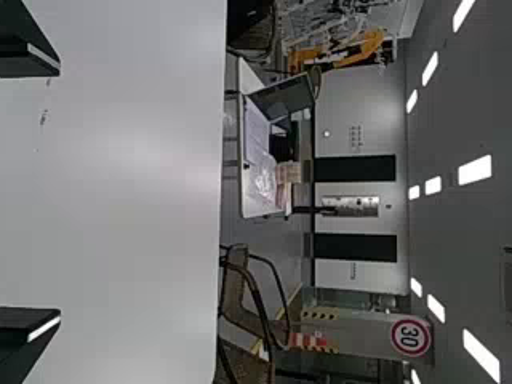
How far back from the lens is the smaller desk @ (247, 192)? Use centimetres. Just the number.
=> 131
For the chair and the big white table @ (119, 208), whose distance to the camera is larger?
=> chair
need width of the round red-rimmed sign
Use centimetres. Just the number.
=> 43
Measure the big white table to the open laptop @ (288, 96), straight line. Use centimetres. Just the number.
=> 110
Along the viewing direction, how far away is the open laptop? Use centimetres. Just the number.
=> 137
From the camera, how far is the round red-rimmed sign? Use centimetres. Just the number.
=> 422
